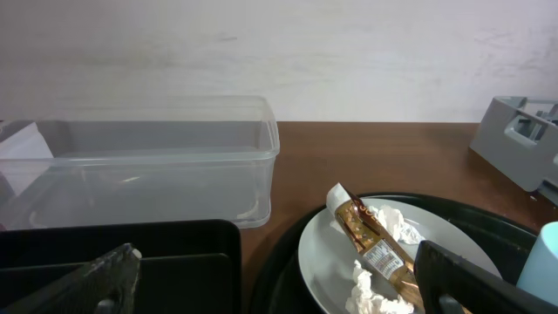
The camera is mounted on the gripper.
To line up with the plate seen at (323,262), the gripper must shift right.
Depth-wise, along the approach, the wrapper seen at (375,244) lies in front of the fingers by 5.3 inches.
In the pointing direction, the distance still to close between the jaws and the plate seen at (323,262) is 5.7 inches.
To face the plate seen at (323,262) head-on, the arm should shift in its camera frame down.
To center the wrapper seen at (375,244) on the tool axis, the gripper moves 3.6 inches right and 4.8 inches down.
